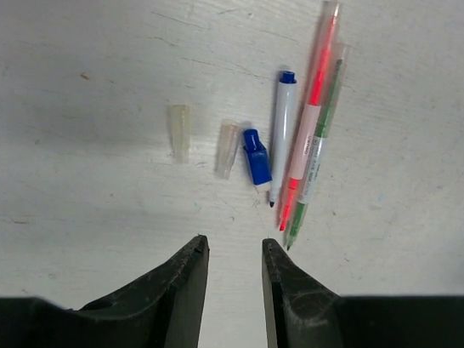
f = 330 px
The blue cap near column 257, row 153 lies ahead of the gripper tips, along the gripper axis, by 67 mm.
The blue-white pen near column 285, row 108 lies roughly 88 mm from the fingertips.
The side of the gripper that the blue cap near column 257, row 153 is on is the right.
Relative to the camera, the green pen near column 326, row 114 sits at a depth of 202 mm.
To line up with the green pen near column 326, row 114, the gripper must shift right.
